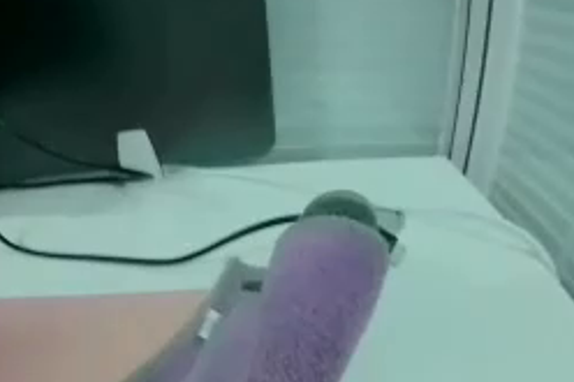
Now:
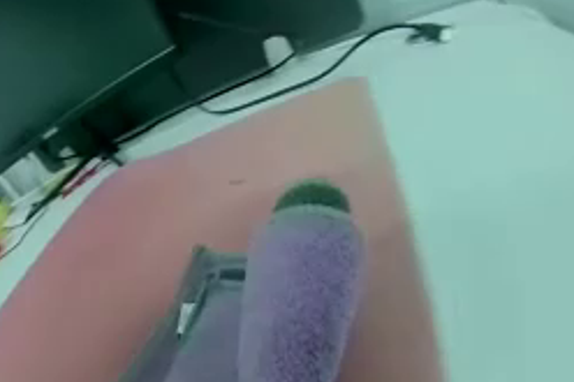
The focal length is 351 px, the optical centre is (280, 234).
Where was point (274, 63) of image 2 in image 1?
[129, 169]
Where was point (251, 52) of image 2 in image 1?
[93, 141]
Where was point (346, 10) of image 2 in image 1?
[251, 117]
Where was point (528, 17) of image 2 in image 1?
[522, 235]
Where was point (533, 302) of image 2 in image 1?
out of view
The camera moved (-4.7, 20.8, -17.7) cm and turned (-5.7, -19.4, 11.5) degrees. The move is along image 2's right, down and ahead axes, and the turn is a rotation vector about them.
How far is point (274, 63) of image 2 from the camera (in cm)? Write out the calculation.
Match in image 1: (129, 169)
Lens distortion: too large to triangulate
Depth by eye ~ 59.6 cm
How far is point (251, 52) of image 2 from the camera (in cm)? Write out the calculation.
Match in image 1: (93, 141)
Lens distortion: too large to triangulate
Depth by eye ~ 58.6 cm
